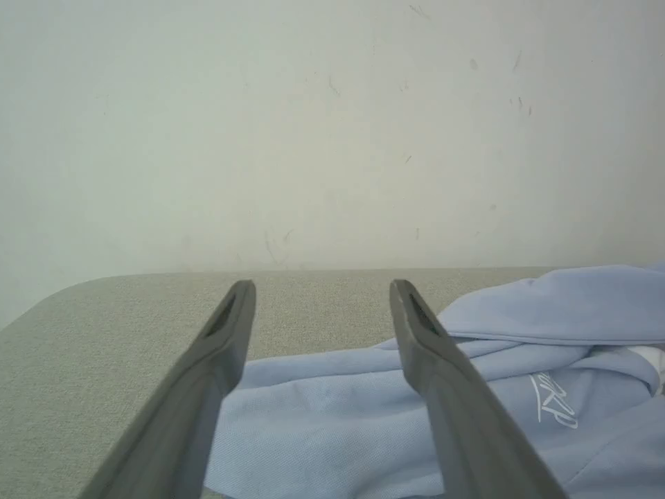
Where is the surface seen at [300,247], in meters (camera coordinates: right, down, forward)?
(-0.057, -0.002, 0.618)

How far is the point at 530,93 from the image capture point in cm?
49.7

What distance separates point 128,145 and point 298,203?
283 millimetres

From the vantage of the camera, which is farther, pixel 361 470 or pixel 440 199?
pixel 440 199

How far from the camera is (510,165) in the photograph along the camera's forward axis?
0.547 metres

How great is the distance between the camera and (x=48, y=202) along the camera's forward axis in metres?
0.573

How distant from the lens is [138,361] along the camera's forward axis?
30.0 cm

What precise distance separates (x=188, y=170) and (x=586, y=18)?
63.0cm

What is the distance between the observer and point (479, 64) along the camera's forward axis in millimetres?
479

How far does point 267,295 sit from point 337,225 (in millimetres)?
234

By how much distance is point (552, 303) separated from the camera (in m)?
0.257

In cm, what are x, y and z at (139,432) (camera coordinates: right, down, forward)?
(-3.3, 3.1, 5.8)

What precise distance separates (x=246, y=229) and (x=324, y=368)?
392mm

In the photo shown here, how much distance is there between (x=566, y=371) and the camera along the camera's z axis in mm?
241

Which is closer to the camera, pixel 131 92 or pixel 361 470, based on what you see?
pixel 361 470

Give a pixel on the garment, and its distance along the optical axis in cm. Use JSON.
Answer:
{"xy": [516, 402], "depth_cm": 23.2}

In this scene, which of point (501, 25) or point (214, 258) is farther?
point (214, 258)

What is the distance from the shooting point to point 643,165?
0.548 metres
